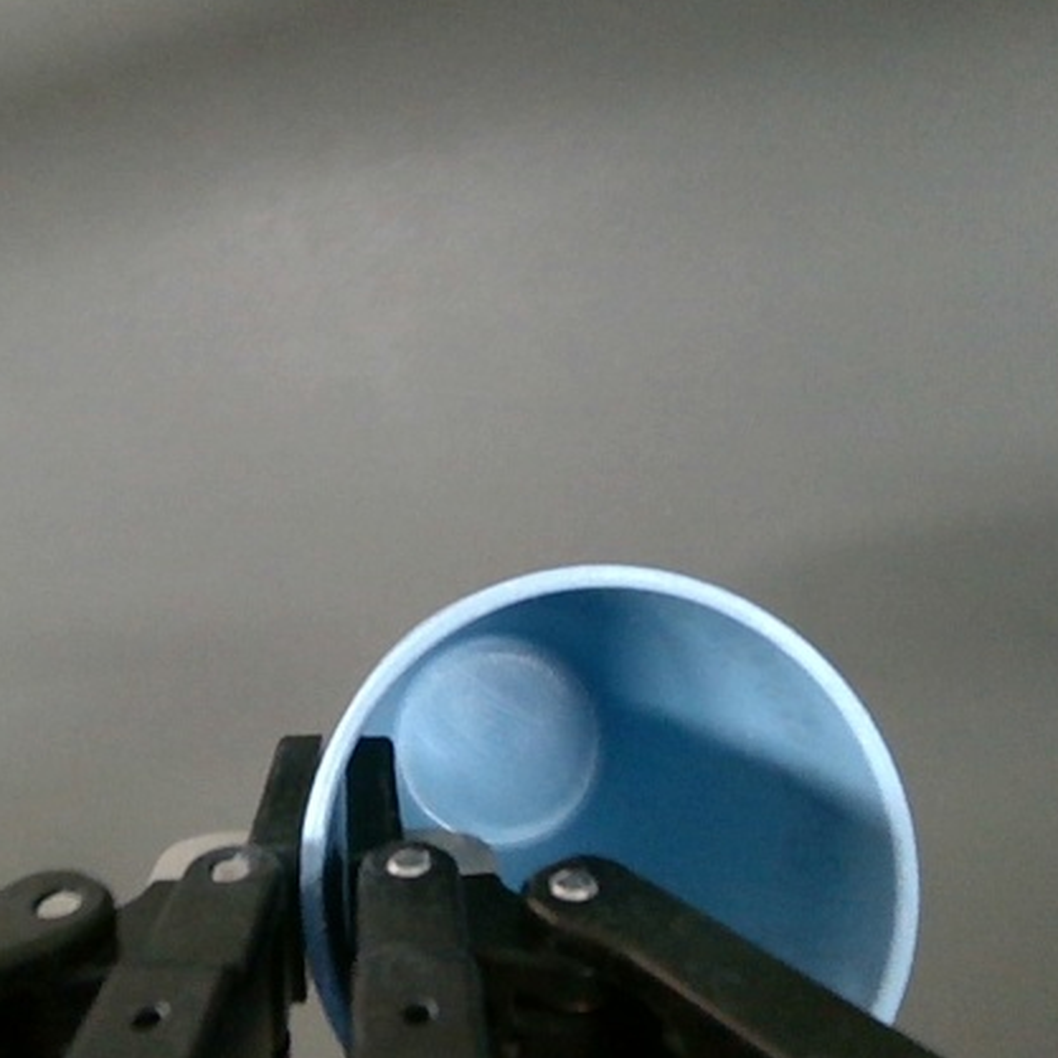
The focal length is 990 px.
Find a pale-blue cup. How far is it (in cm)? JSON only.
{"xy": [650, 810], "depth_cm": 19.4}
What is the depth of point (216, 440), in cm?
57.6
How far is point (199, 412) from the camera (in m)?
0.577
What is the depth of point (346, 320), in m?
0.542
